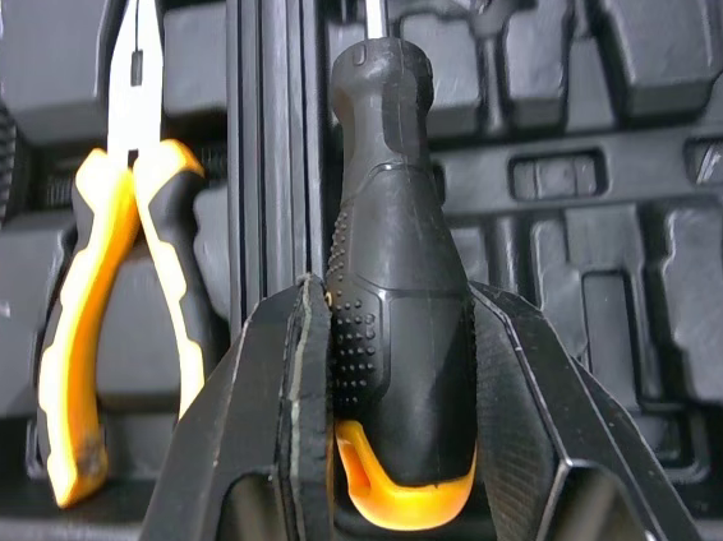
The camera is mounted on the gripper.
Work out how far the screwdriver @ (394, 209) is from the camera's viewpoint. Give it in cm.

About 8.8 cm

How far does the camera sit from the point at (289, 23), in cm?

About 12.8 cm

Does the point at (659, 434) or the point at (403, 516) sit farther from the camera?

The point at (659, 434)

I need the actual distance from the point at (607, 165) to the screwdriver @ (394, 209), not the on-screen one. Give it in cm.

About 7.1 cm

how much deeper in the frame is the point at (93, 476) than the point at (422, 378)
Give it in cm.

About 5.7 cm

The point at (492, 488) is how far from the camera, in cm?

About 7.5 cm

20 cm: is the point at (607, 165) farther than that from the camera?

No

